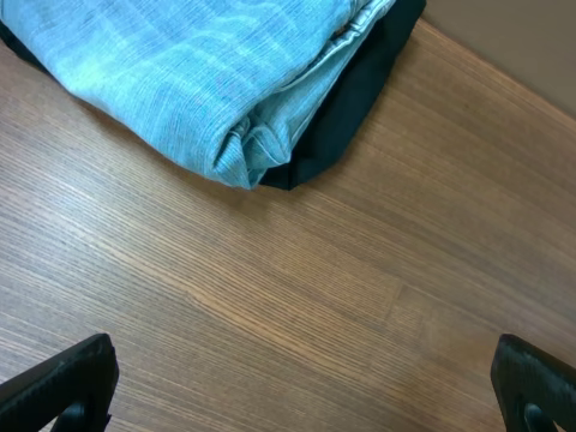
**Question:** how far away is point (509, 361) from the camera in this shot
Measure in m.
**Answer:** ~0.086 metres

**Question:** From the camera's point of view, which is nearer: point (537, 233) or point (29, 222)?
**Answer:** point (29, 222)

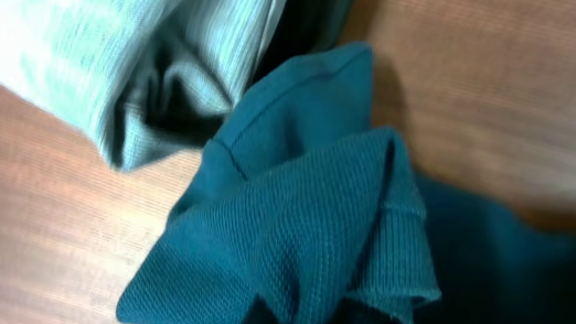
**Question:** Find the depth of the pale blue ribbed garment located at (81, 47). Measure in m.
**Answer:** ~0.140 metres

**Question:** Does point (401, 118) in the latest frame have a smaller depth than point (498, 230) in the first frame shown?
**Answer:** yes

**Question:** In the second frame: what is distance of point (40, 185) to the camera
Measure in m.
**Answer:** ~0.273 metres

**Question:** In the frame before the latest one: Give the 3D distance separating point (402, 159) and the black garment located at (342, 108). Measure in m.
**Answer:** ~0.088 metres

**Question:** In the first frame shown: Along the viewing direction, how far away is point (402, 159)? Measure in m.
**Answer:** ~0.382 metres

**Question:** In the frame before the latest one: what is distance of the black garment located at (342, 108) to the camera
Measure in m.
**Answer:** ~0.338 metres

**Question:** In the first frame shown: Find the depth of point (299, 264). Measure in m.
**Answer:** ~0.337 metres

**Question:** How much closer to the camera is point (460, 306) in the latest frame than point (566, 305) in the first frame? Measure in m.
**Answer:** 0.157 metres

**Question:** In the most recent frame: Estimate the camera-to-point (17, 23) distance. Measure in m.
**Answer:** ~0.158 metres

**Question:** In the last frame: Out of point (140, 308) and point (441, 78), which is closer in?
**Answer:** point (140, 308)

